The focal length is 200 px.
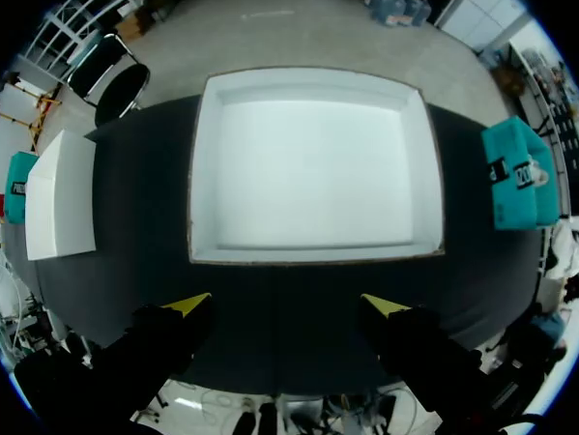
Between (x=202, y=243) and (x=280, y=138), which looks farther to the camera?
(x=280, y=138)

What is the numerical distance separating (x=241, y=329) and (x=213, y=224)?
0.676 feet

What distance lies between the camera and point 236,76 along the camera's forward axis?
0.265 m

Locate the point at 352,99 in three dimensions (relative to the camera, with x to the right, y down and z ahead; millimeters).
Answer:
(123, -232, 338)

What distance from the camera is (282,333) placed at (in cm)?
34.3

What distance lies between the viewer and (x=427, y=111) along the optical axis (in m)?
0.260

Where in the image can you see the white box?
(311, 254)

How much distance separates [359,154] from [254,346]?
1.385 ft

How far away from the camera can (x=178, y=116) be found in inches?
13.92

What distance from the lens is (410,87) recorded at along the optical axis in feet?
0.856

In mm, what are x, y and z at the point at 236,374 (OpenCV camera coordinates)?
(-117, 344, 339)

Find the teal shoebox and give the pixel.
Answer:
[518,172]

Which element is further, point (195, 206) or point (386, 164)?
point (386, 164)

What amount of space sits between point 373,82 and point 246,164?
0.885ft

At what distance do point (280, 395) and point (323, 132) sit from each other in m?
0.576

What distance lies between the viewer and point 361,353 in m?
0.341

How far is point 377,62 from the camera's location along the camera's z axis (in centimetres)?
60.6

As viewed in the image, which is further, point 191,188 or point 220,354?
point 220,354

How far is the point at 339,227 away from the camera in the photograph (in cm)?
34.7
